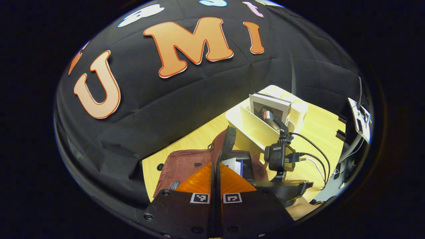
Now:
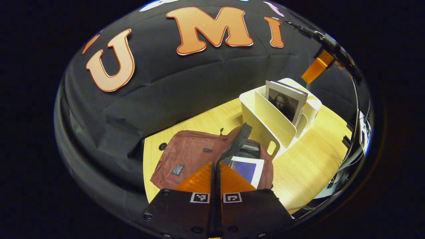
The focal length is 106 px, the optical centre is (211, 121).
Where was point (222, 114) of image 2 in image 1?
[212, 130]
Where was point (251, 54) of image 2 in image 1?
[232, 66]
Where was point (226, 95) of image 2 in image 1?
[213, 111]
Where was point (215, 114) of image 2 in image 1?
[205, 130]
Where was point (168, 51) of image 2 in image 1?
[150, 75]
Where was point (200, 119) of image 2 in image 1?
[192, 137]
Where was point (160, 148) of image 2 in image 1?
[158, 168]
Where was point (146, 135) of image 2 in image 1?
[143, 157]
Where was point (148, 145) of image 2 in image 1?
[146, 167]
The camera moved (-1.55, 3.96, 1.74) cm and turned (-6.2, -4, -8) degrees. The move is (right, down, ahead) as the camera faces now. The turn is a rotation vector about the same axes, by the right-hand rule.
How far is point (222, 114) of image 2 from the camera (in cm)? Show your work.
Match in image 1: (212, 130)
Lens distortion: small
With the camera's turn undone = (212, 130) rotated by (6.2, 4, 8) degrees = (219, 119)
Parallax in y = 119 - 114 = 5 px, too small to triangulate
Depth ≈ 60.8 cm
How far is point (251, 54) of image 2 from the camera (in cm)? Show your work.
Match in image 1: (232, 66)
Lens distortion: too large to triangulate
Depth ≈ 42.4 cm
